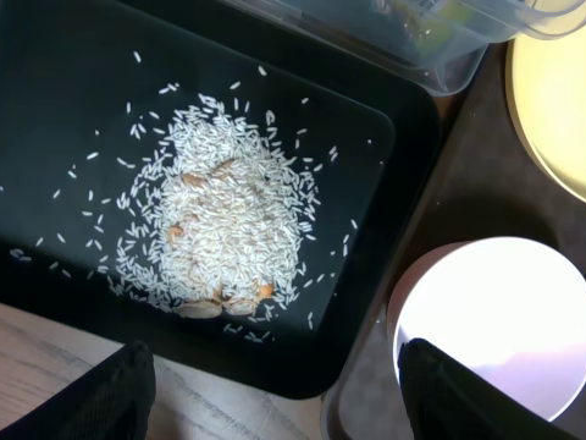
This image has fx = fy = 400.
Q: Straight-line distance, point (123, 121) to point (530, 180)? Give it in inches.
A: 10.3 inches
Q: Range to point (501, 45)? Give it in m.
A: That's 0.252 metres.
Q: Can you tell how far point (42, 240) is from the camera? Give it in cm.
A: Depth: 23.6 centimetres.
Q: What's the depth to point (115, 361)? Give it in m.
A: Around 0.077 metres.
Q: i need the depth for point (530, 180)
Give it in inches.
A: Roughly 10.5 inches from the viewpoint.
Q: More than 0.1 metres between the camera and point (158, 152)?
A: Yes
